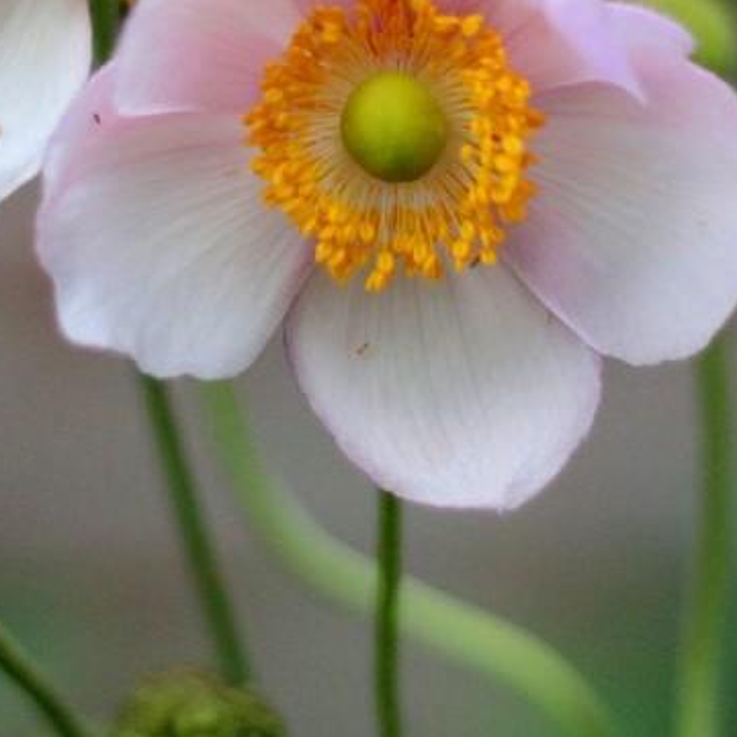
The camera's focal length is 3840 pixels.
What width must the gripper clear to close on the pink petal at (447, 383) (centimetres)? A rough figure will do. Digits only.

2

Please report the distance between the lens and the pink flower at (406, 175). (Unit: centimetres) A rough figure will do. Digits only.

26

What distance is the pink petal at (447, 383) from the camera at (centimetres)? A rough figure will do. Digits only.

26

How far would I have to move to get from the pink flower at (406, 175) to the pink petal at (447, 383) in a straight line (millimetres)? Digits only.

15

